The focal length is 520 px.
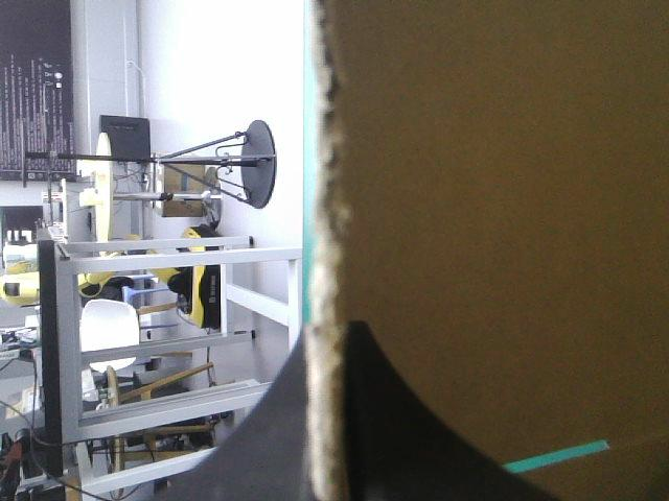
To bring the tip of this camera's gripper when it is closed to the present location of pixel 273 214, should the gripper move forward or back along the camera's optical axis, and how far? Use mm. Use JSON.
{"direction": "forward", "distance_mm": 2456}

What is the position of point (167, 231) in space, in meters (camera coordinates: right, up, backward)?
(-1.235, -0.048, -3.939)

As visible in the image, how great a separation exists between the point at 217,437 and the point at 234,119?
187.0 cm

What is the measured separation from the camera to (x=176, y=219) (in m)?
3.772

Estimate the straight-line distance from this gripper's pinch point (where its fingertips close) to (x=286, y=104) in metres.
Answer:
2.371

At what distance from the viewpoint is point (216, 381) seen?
3.341 metres

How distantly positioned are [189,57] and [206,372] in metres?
2.196

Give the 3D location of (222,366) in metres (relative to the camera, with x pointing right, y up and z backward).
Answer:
(-0.681, -0.897, -3.264)

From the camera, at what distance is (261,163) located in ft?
8.677

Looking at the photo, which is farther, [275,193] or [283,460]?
[275,193]

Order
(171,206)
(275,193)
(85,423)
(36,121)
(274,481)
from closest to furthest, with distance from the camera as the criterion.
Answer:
(274,481) < (85,423) < (275,193) < (171,206) < (36,121)

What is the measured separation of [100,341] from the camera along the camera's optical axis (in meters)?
3.314

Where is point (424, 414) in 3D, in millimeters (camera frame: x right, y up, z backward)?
(14, -29, -79)

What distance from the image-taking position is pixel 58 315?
1550 mm

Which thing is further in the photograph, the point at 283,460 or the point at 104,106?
the point at 104,106

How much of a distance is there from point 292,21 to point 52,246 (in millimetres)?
1417

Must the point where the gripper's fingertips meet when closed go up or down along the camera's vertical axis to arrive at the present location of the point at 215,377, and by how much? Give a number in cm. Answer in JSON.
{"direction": "down", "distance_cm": 95.9}

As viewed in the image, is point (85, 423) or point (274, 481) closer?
point (274, 481)

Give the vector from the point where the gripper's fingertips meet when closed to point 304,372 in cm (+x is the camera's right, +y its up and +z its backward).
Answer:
(-0.6, 0.5, 2.8)

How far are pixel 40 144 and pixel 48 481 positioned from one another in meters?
3.563

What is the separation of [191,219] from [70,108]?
6.123ft

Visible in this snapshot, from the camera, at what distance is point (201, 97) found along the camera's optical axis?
3.525 metres

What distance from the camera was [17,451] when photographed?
1664mm

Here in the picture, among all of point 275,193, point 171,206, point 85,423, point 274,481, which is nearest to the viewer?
point 274,481

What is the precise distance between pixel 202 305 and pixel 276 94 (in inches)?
54.55

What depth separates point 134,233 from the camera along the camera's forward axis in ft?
14.758

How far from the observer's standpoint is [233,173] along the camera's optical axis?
2974 mm
